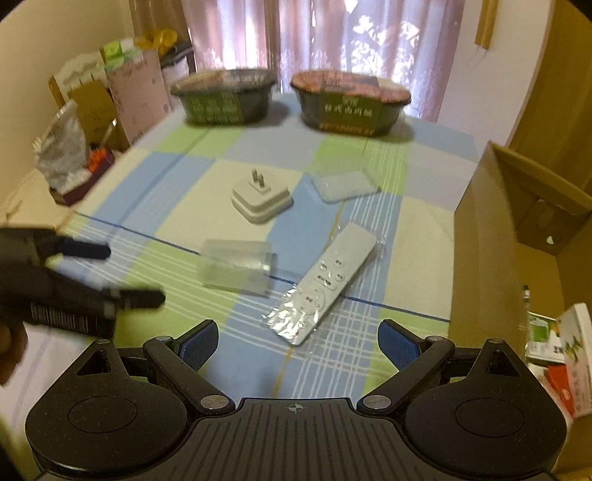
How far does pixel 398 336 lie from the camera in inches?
4.21

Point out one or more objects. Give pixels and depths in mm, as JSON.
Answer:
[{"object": "cardboard box", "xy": [492, 237], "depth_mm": 198}]

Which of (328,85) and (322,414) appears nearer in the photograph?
(322,414)

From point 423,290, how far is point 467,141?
0.40 metres

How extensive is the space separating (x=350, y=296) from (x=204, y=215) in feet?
0.69

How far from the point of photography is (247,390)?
224 millimetres

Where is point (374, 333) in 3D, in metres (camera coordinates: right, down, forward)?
(0.077, 0.074, 0.255)

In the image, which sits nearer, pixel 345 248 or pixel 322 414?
pixel 322 414

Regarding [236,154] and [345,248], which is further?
[236,154]

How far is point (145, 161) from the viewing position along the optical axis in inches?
16.50

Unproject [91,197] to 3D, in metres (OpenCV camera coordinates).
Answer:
(-0.350, -0.103, 0.376)

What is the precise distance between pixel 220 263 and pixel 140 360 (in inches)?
9.22

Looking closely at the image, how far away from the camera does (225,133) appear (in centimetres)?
45.8

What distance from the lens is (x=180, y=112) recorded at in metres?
0.52

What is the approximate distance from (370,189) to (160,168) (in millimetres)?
333

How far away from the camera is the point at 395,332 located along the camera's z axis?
0.361ft

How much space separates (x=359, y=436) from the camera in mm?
47

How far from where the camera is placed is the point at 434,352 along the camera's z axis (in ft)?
0.25
